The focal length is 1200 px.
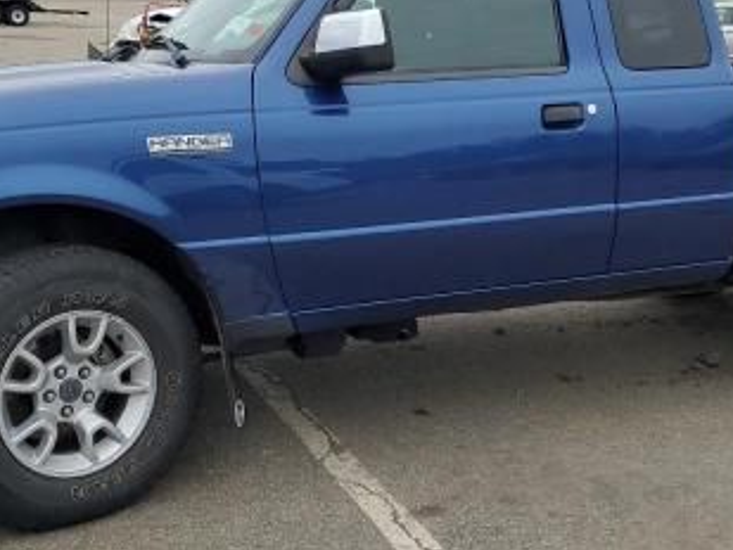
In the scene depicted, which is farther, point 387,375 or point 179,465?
point 387,375

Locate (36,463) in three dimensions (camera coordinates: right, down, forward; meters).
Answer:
(-0.98, 0.56, 3.61)

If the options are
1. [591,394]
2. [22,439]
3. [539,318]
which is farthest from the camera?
[539,318]

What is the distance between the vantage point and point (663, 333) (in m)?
5.79

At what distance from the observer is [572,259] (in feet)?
13.8

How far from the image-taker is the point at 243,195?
369 cm

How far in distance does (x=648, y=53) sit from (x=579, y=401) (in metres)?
1.42

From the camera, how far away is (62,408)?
12.0 ft

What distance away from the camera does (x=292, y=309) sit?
3.89 meters

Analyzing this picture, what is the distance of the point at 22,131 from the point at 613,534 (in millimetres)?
2114

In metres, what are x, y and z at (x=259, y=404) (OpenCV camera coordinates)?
(-0.42, 0.51, 4.80)

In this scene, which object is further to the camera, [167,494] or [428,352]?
[428,352]

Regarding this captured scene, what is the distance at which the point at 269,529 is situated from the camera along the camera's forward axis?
3676 millimetres

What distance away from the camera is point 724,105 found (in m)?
4.32

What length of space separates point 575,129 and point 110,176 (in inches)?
61.7

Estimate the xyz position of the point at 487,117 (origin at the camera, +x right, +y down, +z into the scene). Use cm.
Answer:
(40, -52, 394)

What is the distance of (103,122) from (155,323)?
0.63m

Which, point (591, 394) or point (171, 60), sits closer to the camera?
point (171, 60)

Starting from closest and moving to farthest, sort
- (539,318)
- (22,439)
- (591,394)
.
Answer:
(22,439) < (591,394) < (539,318)

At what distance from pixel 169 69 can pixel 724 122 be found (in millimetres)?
1989

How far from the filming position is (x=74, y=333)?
361 cm

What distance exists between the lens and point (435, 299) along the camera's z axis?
4066mm

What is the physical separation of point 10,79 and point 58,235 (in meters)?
0.55
